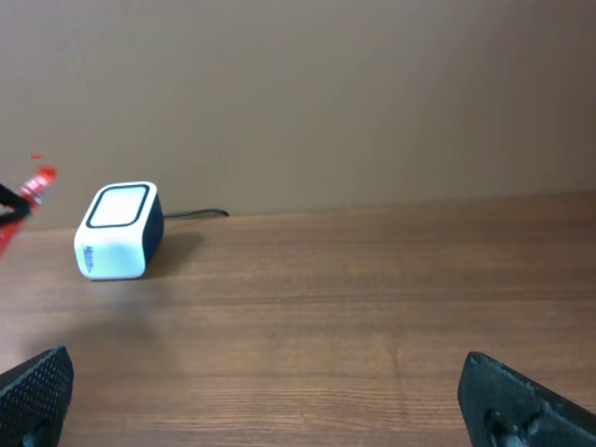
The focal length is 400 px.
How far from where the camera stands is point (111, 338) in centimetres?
38.9

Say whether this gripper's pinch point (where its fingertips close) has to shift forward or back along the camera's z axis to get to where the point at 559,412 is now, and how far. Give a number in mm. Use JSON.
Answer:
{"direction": "back", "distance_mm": 26}

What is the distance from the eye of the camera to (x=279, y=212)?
64.3 cm

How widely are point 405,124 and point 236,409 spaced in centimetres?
44.5

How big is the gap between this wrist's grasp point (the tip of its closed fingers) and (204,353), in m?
0.29

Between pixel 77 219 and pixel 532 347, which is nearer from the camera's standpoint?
pixel 532 347

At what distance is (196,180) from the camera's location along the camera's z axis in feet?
2.04

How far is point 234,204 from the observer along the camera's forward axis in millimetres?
639

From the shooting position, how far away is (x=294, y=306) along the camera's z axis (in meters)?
0.42

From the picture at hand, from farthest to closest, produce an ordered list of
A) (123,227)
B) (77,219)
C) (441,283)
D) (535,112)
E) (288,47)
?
1. (77,219)
2. (535,112)
3. (288,47)
4. (123,227)
5. (441,283)

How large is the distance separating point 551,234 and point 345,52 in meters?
0.35

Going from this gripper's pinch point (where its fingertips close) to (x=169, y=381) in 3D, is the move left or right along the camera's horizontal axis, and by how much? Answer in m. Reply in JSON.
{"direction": "left", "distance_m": 0.102}

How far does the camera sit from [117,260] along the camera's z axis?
47.5 cm

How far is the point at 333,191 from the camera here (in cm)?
63.1

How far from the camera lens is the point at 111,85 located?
55.3 centimetres

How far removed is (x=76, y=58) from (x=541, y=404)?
638mm

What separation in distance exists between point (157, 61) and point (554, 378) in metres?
0.56

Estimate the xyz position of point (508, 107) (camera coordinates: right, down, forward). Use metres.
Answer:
(0.289, -0.161, 0.578)

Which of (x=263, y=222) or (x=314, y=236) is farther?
(x=263, y=222)

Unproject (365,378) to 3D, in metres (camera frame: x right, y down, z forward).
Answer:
(0.054, 0.125, 0.330)

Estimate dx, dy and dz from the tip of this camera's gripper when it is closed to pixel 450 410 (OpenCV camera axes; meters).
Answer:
(0.117, 0.101, 0.205)

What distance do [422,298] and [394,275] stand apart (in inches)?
1.99

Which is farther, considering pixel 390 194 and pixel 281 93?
pixel 390 194

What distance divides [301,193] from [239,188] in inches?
3.83

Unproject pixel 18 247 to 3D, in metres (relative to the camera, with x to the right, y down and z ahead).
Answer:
(-0.442, 0.038, 0.598)

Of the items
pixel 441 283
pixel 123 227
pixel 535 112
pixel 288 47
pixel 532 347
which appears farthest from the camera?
pixel 535 112

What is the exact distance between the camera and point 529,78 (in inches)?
22.10
